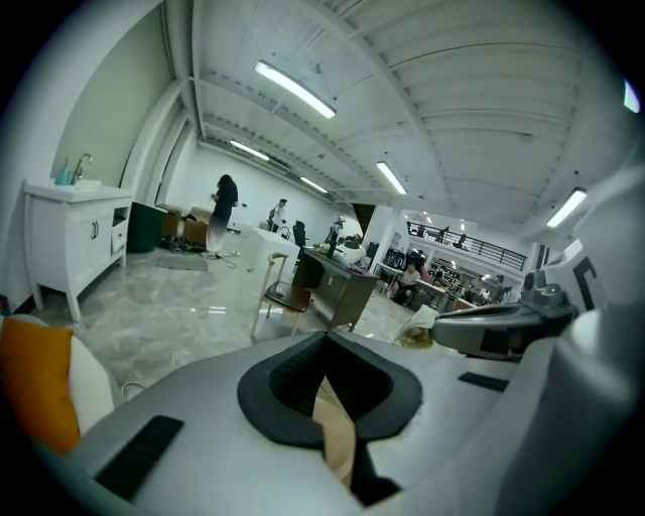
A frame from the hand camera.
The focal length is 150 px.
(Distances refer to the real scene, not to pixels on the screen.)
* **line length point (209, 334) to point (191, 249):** 189 cm
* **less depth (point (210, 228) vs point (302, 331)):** point (302, 331)
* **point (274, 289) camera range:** 114 cm
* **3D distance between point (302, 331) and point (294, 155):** 445 cm
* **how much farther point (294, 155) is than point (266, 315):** 247 cm
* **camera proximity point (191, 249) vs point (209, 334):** point (209, 334)
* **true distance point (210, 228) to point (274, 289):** 183 cm
